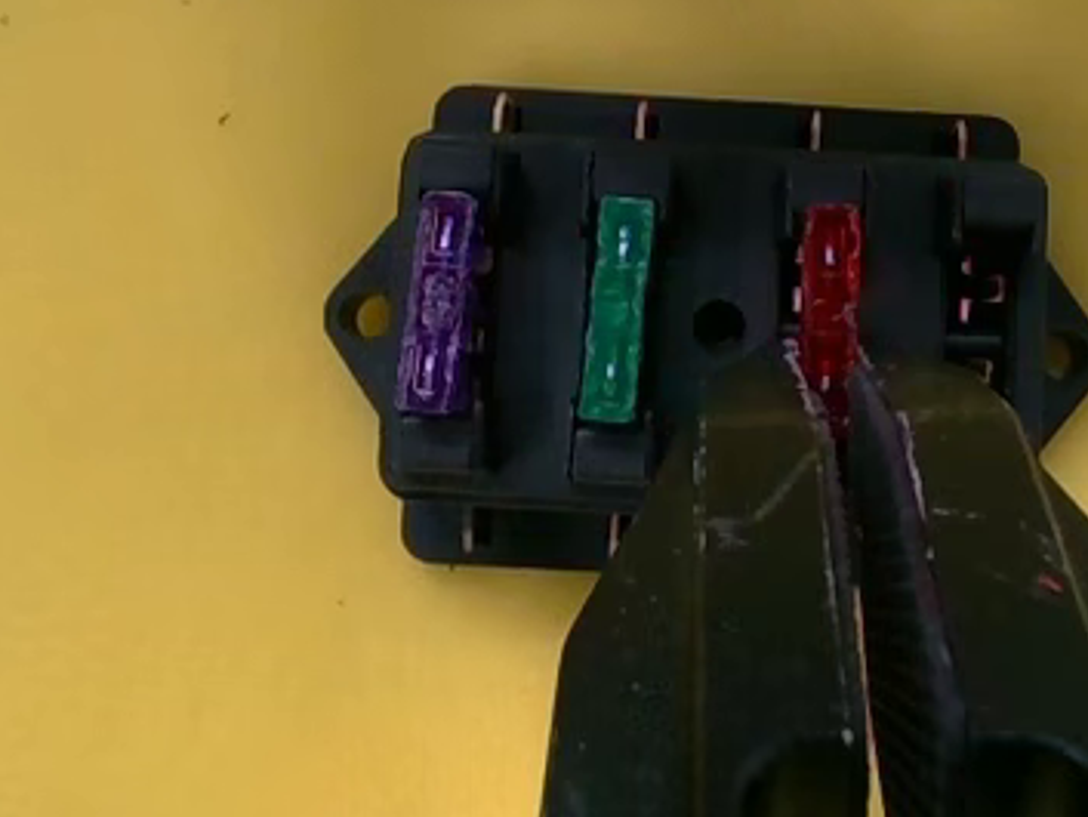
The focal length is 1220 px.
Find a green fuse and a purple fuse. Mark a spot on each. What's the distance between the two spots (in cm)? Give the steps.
Green fuse: pixel (627, 223), depth ~ 11.7 cm
Purple fuse: pixel (442, 316), depth ~ 11.4 cm
Difference across the image ~ 1.9 cm
Depth difference = 11.7 - 11.4 = 0.3 cm
Straight-line distance = sqrt(difference across the image**2 + depth difference**2) = sqrt(1.9**2 + 0.3**2) = 1.9 cm
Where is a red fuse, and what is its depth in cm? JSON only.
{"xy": [830, 238], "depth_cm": 11.5}
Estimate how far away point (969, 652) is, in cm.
6.2
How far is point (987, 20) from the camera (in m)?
0.137
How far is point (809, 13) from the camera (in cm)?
13.9
